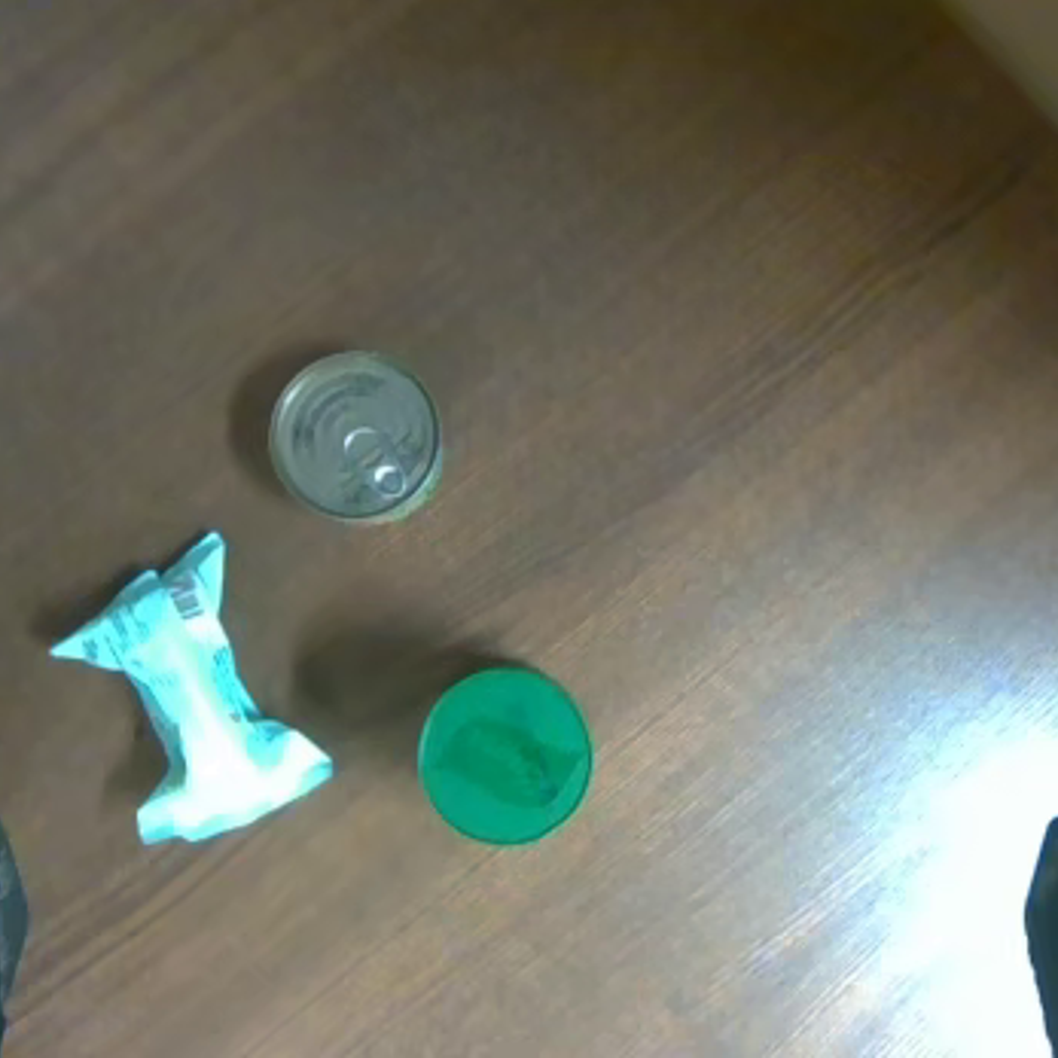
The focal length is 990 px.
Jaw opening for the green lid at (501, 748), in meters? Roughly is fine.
About 0.06 m across.
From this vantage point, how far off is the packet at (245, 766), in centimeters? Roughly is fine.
It's 41 cm away.
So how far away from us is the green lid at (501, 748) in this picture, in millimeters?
370 mm, roughly.
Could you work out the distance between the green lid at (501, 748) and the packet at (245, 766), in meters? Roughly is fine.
Just about 0.12 m.
